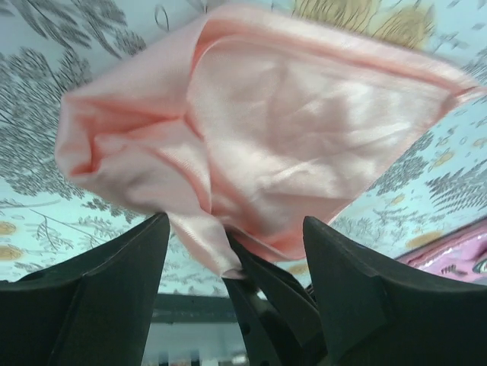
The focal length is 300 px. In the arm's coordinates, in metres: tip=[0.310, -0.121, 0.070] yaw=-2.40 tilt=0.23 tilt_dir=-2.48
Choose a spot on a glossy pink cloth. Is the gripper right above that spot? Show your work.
Glossy pink cloth: pixel (253, 122)
Where the gripper would land: (215, 148)
Gap right in the image ≈ 0.023 m
Gap up in the image ≈ 0.016 m
Image right, in the arm's axes = (cos(yaw), sin(yaw)) = (cos(-2.40), sin(-2.40)) = (-0.737, -0.675)
Image up, in the arm's axes = (-sin(yaw), cos(yaw)) = (0.675, -0.737)
Move = gap right · image right + gap up · image up = 0.023 · (-0.737, -0.675) + 0.016 · (0.675, -0.737) = (-0.006, -0.027) m
New position = tip + move = (0.310, -0.121) + (-0.006, -0.027) = (0.304, -0.148) m
Length of the move = √((-0.006)² + (-0.027)²) = 0.028 m
Lined up (within 0.02 m)? 0.028 ≥ 0.02, so no
